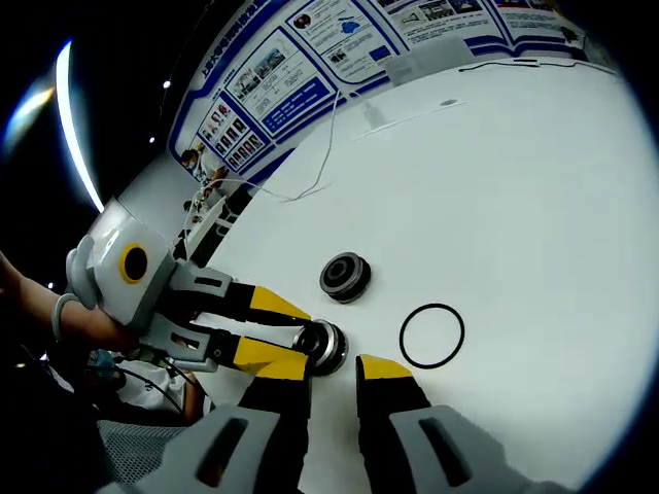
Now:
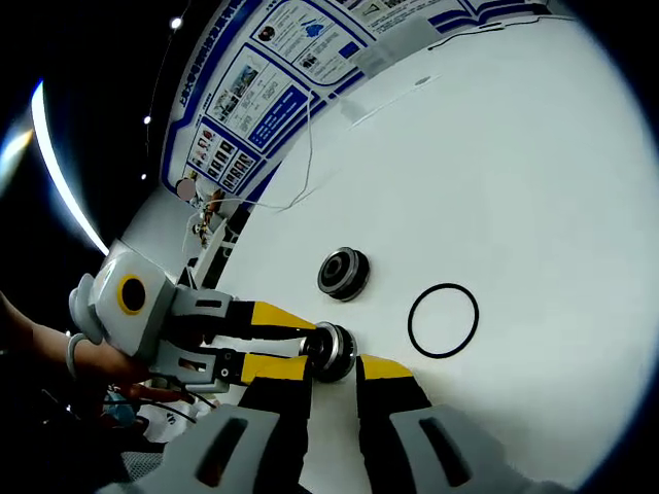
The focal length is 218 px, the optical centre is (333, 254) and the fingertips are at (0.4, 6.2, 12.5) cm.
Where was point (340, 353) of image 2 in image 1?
[334, 351]
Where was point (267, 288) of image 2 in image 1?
[264, 275]
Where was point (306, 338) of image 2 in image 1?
[301, 330]
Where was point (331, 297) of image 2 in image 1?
[330, 297]
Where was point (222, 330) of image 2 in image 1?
[218, 310]
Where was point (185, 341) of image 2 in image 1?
[179, 315]
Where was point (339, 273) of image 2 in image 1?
[342, 276]
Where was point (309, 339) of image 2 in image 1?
[305, 333]
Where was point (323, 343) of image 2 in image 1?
[319, 339]
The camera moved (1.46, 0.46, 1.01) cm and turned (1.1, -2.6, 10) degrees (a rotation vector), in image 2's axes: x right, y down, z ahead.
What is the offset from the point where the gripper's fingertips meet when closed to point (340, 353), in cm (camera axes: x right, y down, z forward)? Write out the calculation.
Same point in image 1: (334, 351)
Lens distortion: small
Without the rotation = (334, 351) rotated by (-1.1, 2.6, -10) degrees = (361, 354)
Disparity in x = 361 - 340 = 21 px
Pixels from centre = 361 - 333 = 28 px
Depth = (focal length × move right - pixels from centre × move ahead) / disparity = (218 × 1.46 - 28 × 1.01) / 21 = (318.28 - 28.28) / 21 = 290 / 21 = 13.8 cm
Right of the camera ≈ 0.5 cm
Down from the camera ≈ 6.7 cm
From the fingertips = (right, down, depth) - fingertips = (0.5, 6.7, 13.8) - (0.4, 6.2, 12.5) = (0.1, 0.5, 1.3) cm
Between the fingers? maybe
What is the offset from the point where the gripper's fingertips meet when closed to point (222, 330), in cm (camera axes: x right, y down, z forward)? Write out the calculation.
Same point in image 1: (218, 310)
Lens distortion: too large to triangulate
Estimated depth ≈ 14.9 cm
Right of the camera ≈ -8.7 cm
Down from the camera ≈ 6.0 cm
From the fingertips = (right, down, depth) - fingertips = (-8.7, 6.0, 14.9) - (0.4, 6.2, 12.5) = (-9.1, -0.2, 2.4) cm
Between the fingers? no
